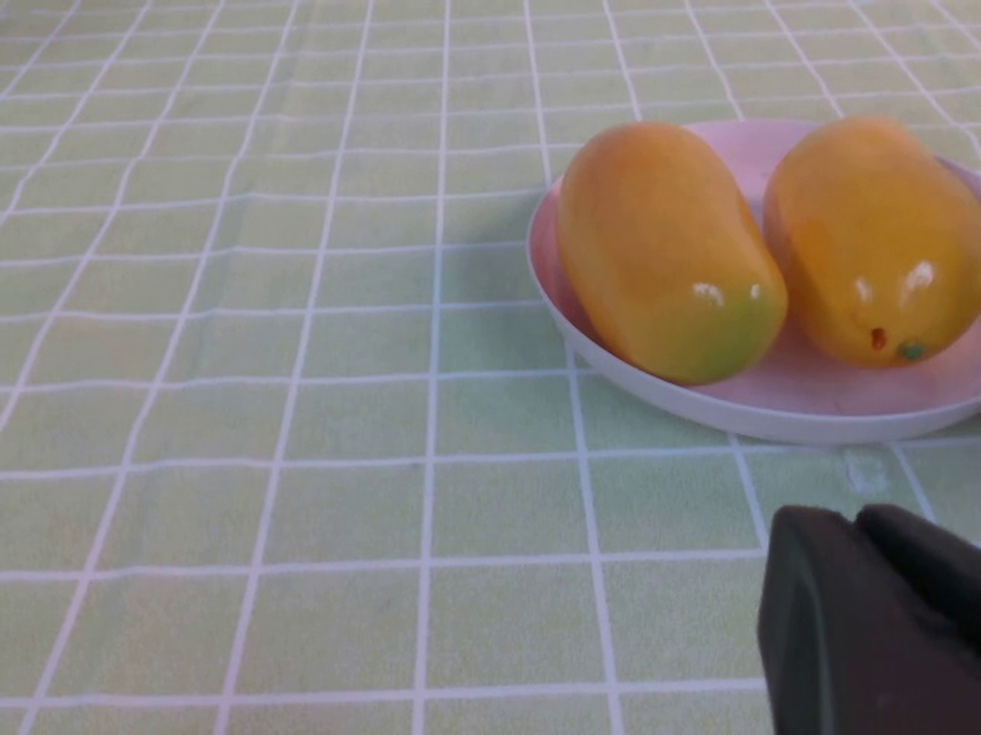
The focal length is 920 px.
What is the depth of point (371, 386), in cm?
31.9
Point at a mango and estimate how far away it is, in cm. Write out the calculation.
Position in the image: (669, 267)
Opposite edges: (579, 297), (749, 213)
Size in pixels = sqrt((749 - 579)**2 + (297 - 213)**2) = 190 px
Physical size ~ 5.9 cm
Depth = focal length * physical size / size in pixels = 920 * 5.9 / 190 = 28.6 cm
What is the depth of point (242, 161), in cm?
44.2
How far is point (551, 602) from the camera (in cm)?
25.0
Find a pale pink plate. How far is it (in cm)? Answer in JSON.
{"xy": [799, 397], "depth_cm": 30.2}
